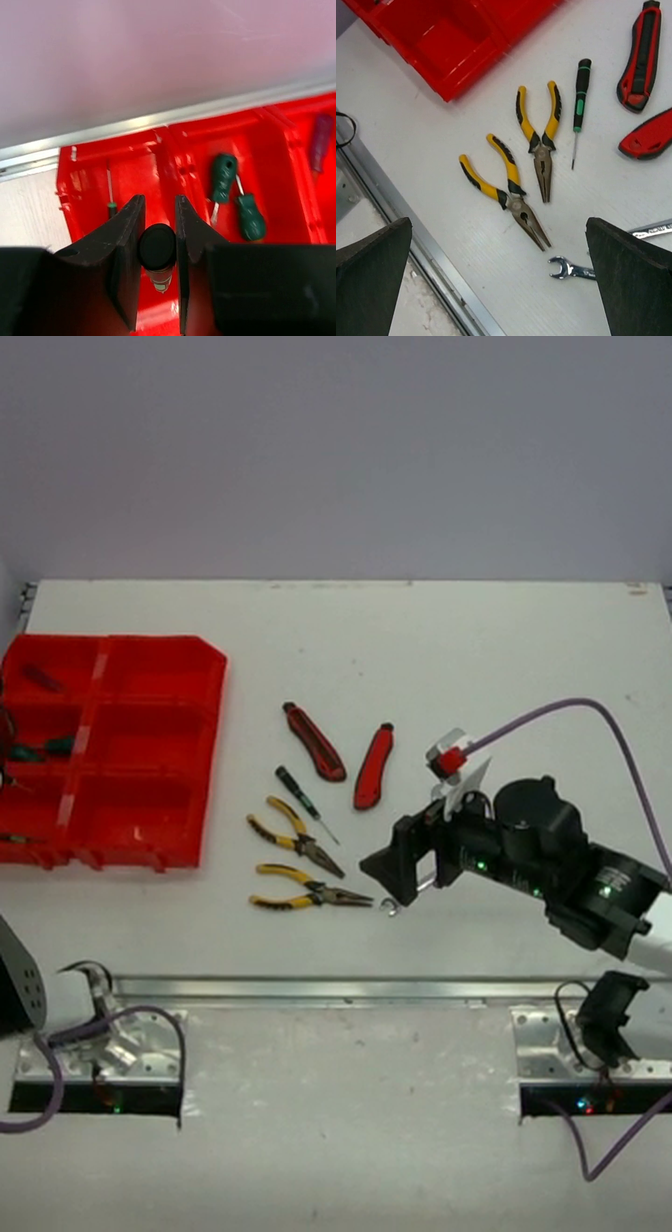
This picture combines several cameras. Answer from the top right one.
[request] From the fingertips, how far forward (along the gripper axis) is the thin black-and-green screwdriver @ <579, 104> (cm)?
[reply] approximately 22.8 centimeters
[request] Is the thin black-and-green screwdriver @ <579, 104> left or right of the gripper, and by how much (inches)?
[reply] right by 4.0 inches
